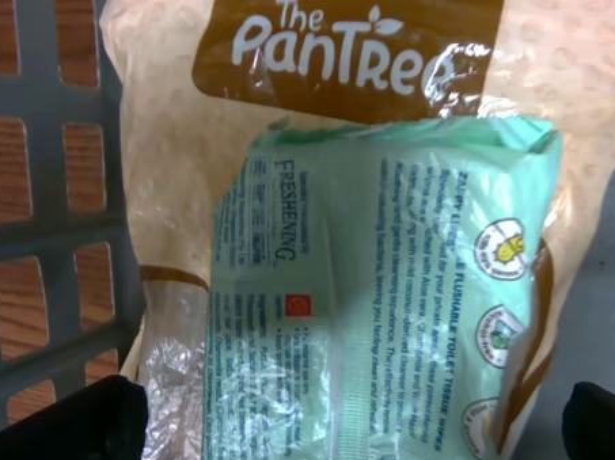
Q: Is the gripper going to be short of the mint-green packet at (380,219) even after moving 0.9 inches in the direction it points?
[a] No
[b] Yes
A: a
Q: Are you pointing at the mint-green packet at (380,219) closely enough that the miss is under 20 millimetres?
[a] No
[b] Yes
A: a
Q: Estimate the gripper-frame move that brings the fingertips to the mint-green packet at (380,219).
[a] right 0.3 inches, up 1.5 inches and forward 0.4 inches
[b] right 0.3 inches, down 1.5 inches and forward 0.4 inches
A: a
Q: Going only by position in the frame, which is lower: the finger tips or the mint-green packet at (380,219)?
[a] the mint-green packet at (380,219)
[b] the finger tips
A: b
